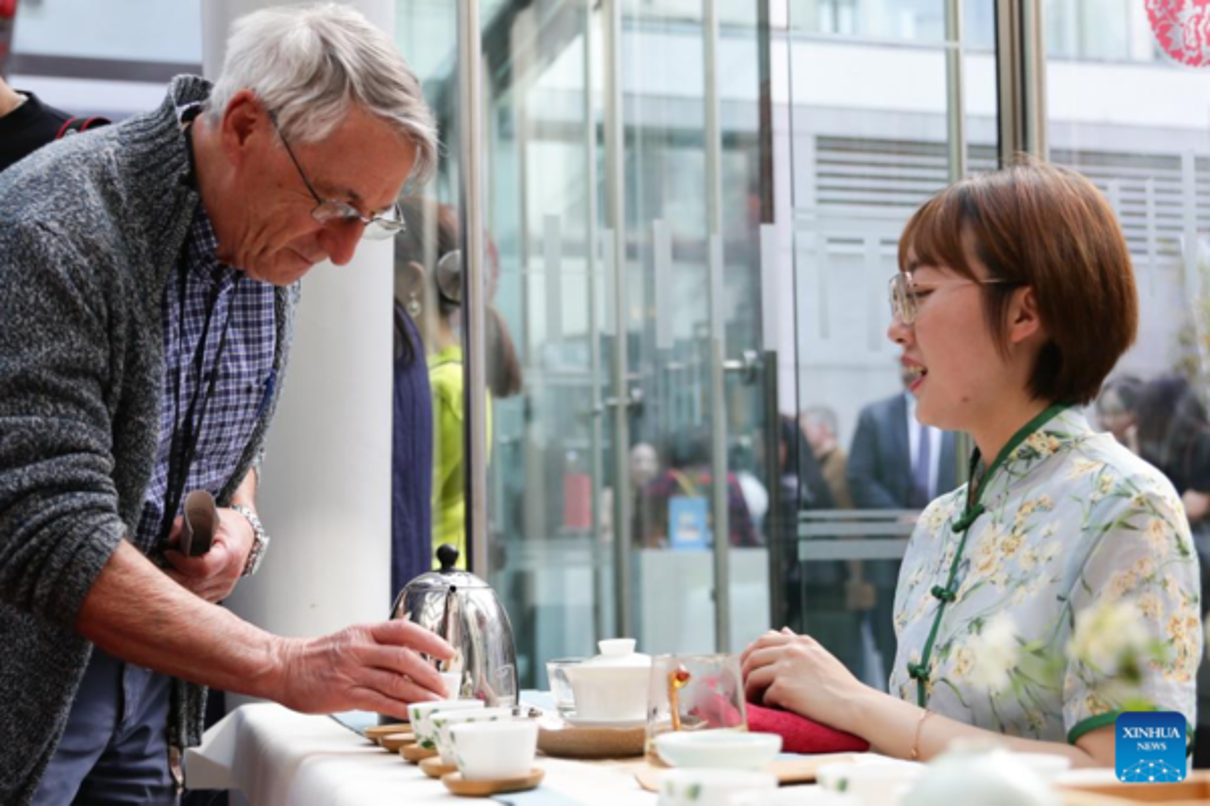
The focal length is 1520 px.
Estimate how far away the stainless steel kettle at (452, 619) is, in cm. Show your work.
Endpoints: (420, 574), (517, 703)
True size ≈ 19.1 cm
Size in the image = √((517 − 420)² + (703 − 574)²) = 161 px
Depth = focal length × true size / size in the image = 1520 × 19.1 / 161 = 180.3 cm
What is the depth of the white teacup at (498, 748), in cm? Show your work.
Endpoints: (451, 748), (537, 748)
True size ≈ 7.5 cm
Size in the image = 537 − 451 = 86 px
Depth = focal length × true size / size in the image = 1520 × 7.5 / 86 = 132.6 cm
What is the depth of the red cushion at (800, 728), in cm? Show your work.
Endpoints: (745, 706), (866, 751)
True size ≈ 13.3 cm
Size in the image = √((866 − 745)² + (751 − 706)²) = 129 px
Depth = focal length × true size / size in the image = 1520 × 13.3 / 129 = 156.7 cm
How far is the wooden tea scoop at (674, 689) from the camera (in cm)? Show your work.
Endpoints: (683, 667), (672, 729)
True size ≈ 5.3 cm
Size in the image = √((683 − 672)² + (729 − 667)²) = 63 px
Depth = focal length × true size / size in the image = 1520 × 5.3 / 63 = 127.9 cm
